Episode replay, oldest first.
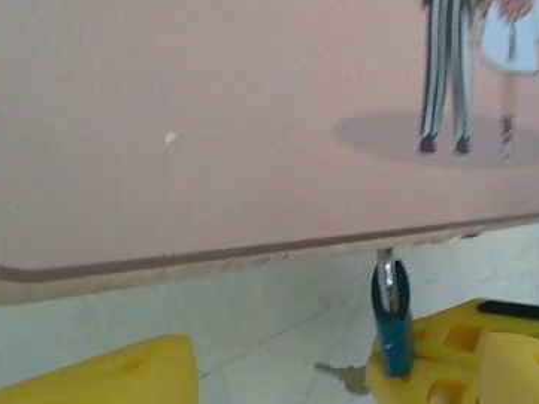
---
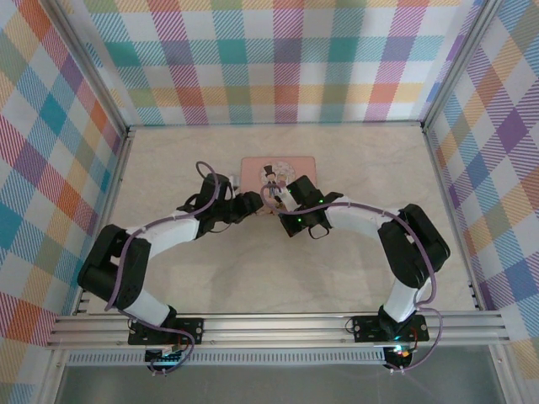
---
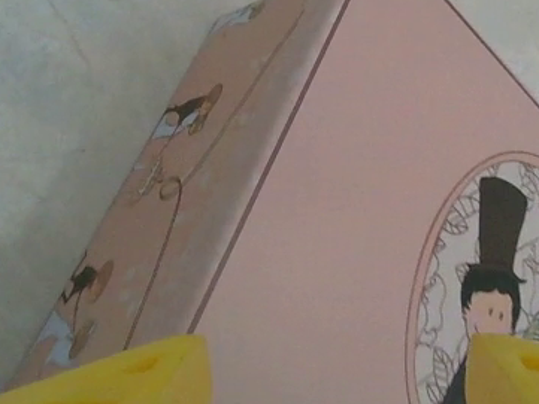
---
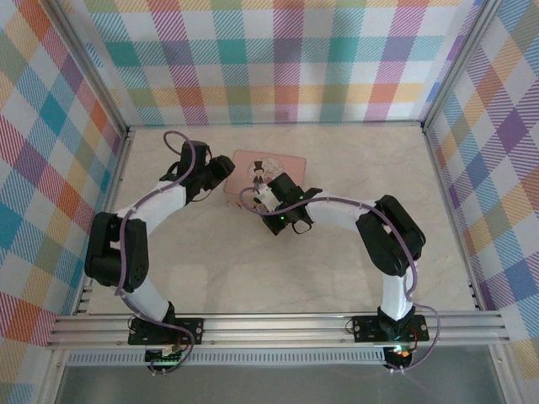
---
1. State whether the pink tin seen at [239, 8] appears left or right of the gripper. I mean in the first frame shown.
left
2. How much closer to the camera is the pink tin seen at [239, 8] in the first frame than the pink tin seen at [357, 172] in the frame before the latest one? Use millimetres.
69
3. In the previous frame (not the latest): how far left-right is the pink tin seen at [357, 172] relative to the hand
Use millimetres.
right: 6
